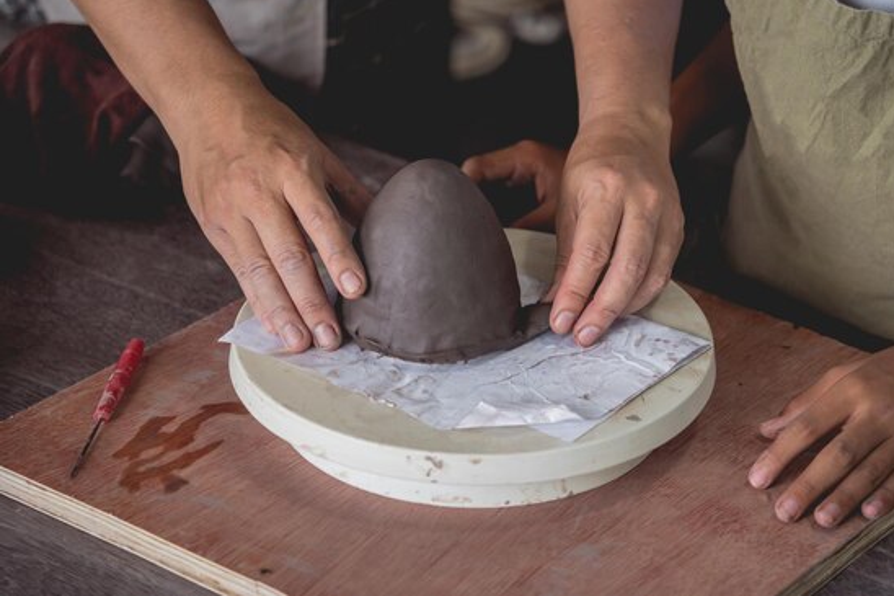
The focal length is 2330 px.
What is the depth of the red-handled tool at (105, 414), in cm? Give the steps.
Edges: (138, 337), (73, 478)
True size across the line of sight ≈ 8.3 cm
Size in pixels = √((138 − 73)² + (478 − 337)²) = 155 px
Distance = focal length × true size ÷ size in pixels = 2330 × 8.3 ÷ 155 = 124.8 cm
